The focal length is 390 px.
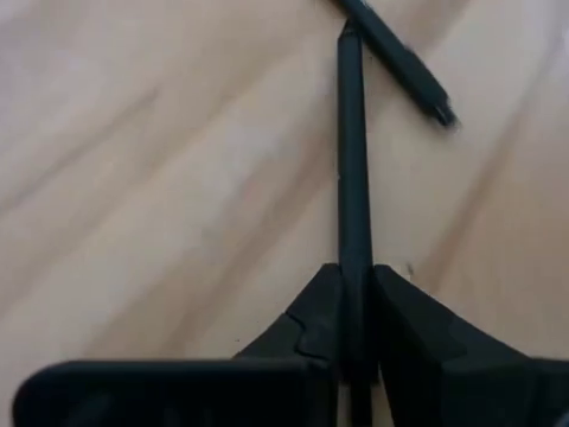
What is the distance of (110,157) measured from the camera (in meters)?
0.128

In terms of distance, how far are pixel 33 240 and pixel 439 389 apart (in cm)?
11.3

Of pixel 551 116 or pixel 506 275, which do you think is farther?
pixel 551 116

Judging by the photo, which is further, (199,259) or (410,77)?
(410,77)

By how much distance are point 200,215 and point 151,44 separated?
0.077 m

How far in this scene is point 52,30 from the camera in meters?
0.152

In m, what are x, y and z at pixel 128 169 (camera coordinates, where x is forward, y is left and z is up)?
(0.126, 0.049, 0.014)

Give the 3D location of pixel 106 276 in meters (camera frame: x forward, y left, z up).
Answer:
(0.110, 0.049, -0.018)

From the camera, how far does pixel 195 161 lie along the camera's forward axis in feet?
0.418

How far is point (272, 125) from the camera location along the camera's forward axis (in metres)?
0.135

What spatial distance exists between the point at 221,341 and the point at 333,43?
121 mm

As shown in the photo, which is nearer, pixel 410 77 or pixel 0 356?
pixel 0 356

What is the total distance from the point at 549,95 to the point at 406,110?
63 millimetres

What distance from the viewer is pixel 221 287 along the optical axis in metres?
0.109

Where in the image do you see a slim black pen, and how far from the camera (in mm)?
[349,141], 123 mm

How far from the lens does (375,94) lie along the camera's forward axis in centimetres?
14.3

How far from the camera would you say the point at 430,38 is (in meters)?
0.158

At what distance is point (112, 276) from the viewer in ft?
0.361
